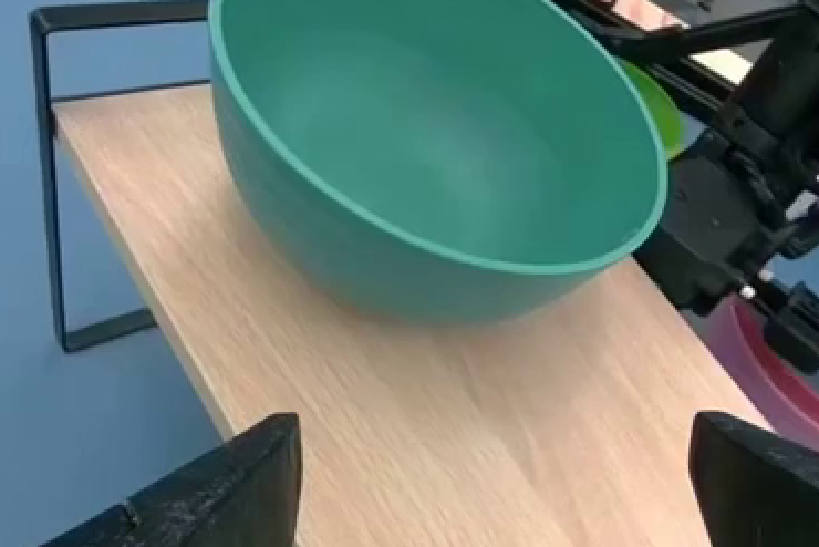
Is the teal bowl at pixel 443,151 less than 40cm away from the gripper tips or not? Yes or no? yes
